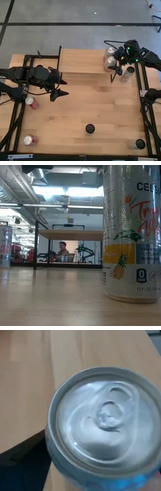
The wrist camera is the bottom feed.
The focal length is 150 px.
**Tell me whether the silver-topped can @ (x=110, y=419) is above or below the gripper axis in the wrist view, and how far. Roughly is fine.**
Go 0.02 metres up.

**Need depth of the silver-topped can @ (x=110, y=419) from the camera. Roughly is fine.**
It's 0.08 metres away.

